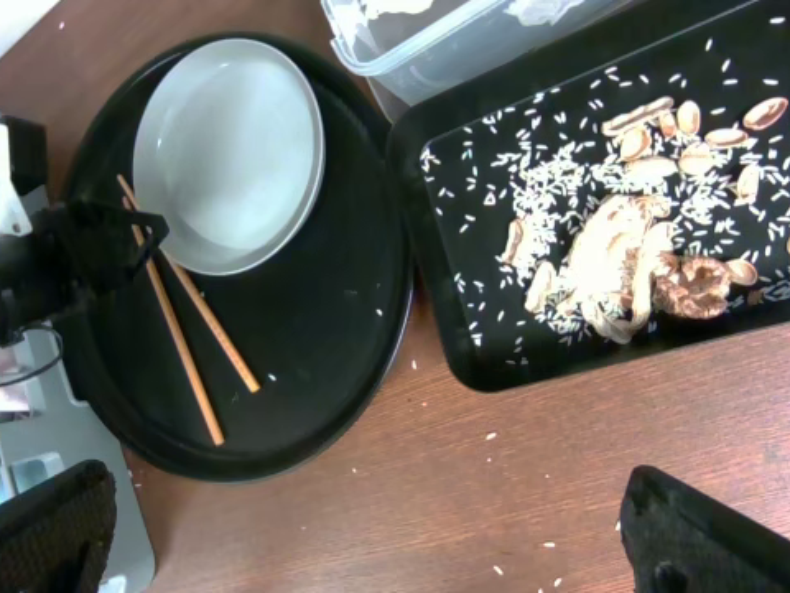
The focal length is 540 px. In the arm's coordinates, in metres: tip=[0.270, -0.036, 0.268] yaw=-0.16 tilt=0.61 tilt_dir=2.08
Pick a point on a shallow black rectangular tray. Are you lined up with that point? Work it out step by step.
Shallow black rectangular tray: at (650, 42)
Where the gripper would land if lowered vertically: (532, 365)
Offset right in the image ≈ 0.070 m
Offset up in the image ≈ 0.198 m
Image right, in the arm's axes = (cos(yaw), sin(yaw)) = (cos(-0.16), sin(-0.16)) = (0.987, -0.159)
Image up, in the arm's axes = (-sin(yaw), cos(yaw)) = (0.159, 0.987)
Move = offset right * image right + offset up * image up = 0.070 * (0.987, -0.159) + 0.198 * (0.159, 0.987) = (0.101, 0.184) m
Goal = tip + move = (0.270, -0.036) + (0.101, 0.184) = (0.371, 0.148) m
Length of the move = sqrt(0.101^2 + 0.184^2) = 0.210 m
Lined up (within 0.02 m)? 0.210 >= 0.02, so no
